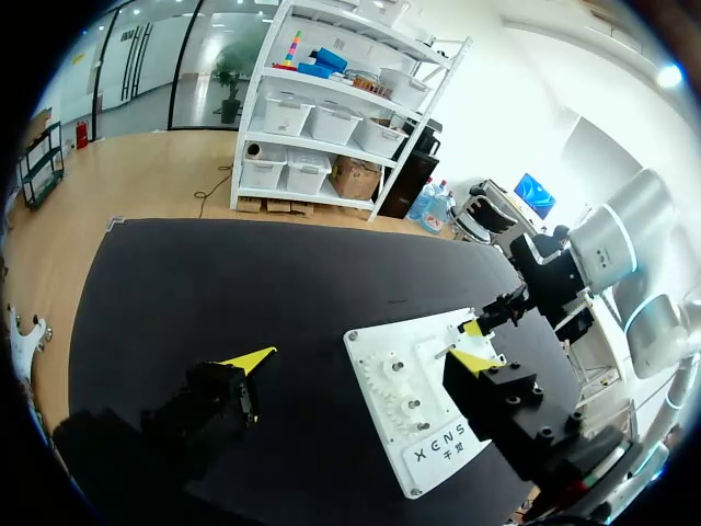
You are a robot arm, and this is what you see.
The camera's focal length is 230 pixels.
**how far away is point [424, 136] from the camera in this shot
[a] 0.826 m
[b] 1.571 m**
b

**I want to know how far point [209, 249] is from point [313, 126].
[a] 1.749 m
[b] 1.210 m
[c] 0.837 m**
b

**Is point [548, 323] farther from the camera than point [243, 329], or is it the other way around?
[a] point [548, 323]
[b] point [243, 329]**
a

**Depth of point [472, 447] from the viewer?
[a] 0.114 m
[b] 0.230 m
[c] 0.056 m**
b

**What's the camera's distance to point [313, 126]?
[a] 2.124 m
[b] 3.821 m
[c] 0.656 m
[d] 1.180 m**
d

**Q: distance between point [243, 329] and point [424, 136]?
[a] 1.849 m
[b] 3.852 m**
a

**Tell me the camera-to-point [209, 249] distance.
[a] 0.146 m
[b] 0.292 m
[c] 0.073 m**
b

